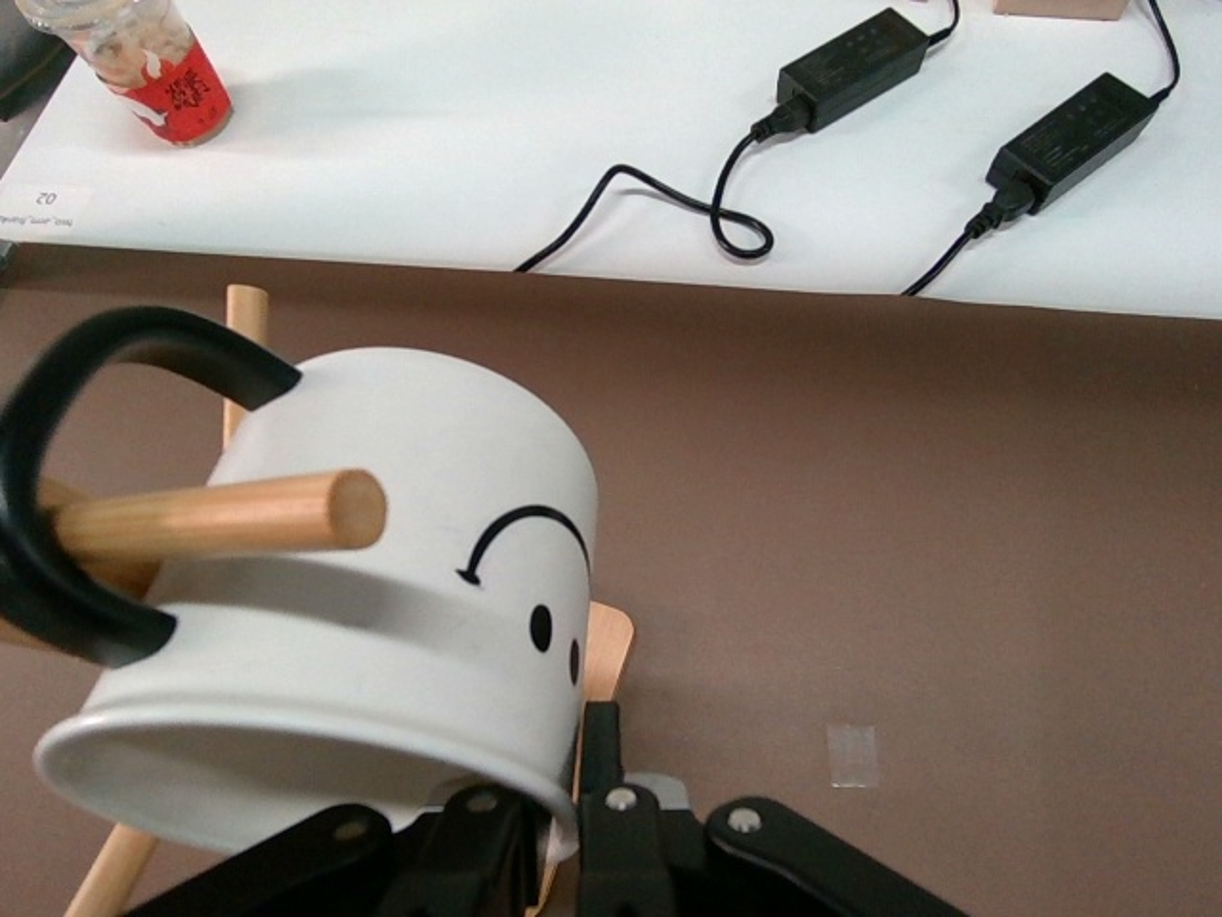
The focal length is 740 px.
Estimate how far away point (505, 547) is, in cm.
13.6
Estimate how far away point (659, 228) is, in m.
0.523
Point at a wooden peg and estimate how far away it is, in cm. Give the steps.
Location: (231, 518)
Endpoints: (57, 536), (386, 506)
Span in pixels = sqrt((386 - 57)^2 + (536 - 506)^2) = 330 px
Physical span ≈ 4.9 cm
Depth = focal length * physical span / span in pixels = 740 * 4.9 / 330 = 11.0 cm
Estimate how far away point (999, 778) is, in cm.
36.4
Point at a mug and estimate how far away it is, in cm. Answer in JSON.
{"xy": [365, 612], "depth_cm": 11.6}
